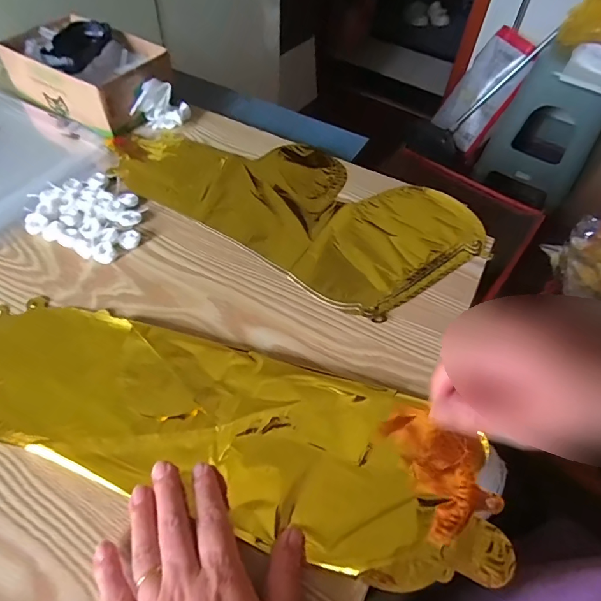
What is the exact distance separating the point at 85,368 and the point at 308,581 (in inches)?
9.07

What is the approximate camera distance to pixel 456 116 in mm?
1899

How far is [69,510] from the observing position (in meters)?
0.301

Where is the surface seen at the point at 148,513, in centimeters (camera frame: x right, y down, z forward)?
(-9.7, 13.6, 28.5)

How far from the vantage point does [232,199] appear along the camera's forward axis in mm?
483

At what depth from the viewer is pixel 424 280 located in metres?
0.430

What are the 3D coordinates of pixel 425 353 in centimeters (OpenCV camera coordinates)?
(11.3, 4.7, 37.9)

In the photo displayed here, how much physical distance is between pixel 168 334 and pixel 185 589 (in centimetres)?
19.1

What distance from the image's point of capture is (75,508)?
11.88 inches

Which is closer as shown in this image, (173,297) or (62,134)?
(173,297)

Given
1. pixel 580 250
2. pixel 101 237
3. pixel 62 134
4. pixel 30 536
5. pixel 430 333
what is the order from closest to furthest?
pixel 30 536 < pixel 430 333 < pixel 101 237 < pixel 62 134 < pixel 580 250

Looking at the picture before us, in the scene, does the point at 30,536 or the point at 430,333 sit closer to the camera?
the point at 30,536

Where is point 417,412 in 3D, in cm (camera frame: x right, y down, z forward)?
(9.3, 8.8, 33.7)

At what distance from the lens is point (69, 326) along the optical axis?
37.9 cm

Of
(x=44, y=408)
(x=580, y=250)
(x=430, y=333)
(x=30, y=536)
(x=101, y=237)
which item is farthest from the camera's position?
(x=580, y=250)

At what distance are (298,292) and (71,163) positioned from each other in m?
0.345

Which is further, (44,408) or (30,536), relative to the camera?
(44,408)

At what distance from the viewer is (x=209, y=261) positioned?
43.7cm

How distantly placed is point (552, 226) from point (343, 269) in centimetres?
149.8

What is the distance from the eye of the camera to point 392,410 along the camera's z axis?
13.30 inches

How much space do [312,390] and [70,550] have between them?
0.189m

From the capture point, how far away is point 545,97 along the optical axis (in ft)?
5.262

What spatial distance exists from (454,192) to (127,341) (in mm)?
843
